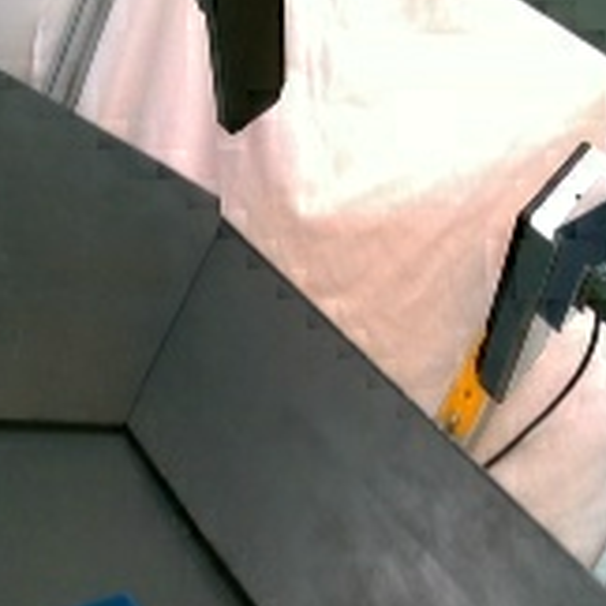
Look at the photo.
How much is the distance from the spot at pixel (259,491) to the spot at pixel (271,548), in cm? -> 4.0 centimeters
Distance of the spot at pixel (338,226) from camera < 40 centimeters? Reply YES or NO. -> NO
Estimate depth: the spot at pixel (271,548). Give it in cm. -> 45.7 centimeters
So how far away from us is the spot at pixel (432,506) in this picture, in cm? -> 47.6 centimeters
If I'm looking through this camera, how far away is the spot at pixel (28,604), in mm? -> 329 millimeters
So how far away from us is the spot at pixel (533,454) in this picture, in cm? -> 56.3 centimeters
